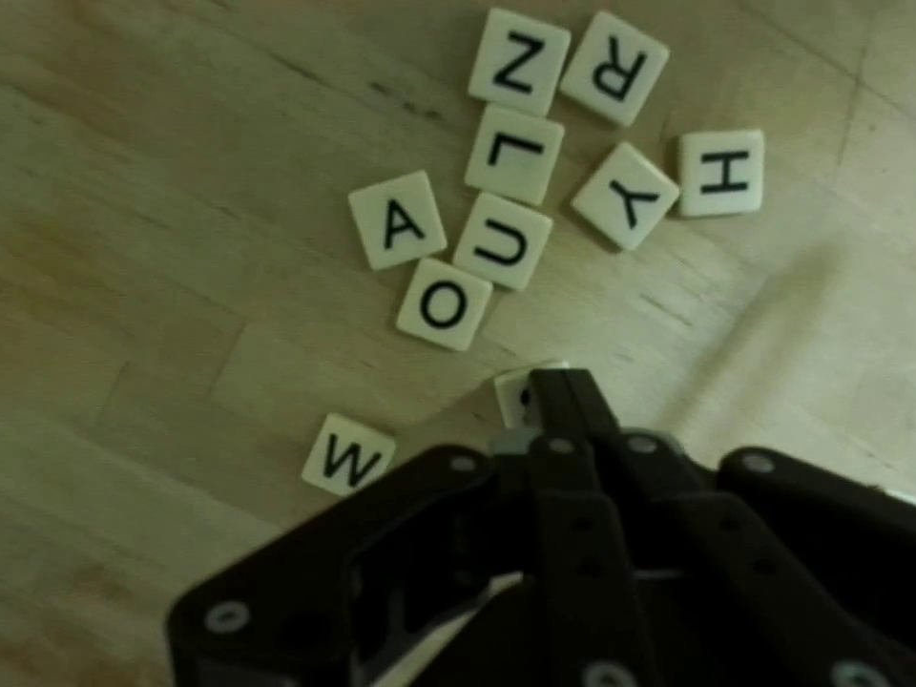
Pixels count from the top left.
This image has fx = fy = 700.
<question>Using column numbers that increase to the right, is the column of the tile at pixel (x=626, y=198) the bigger number compared with the block at pixel (x=392, y=206)?
A: no
B: yes</question>
<answer>B</answer>
<question>If a robot mixed up left and right and fetched what it thought was the left one of the tile at pixel (x=626, y=198) and the block at pixel (x=392, y=206) in this image, which would it bring, the block at pixel (x=392, y=206) or the tile at pixel (x=626, y=198)?
A: the block
B: the tile</question>
<answer>B</answer>
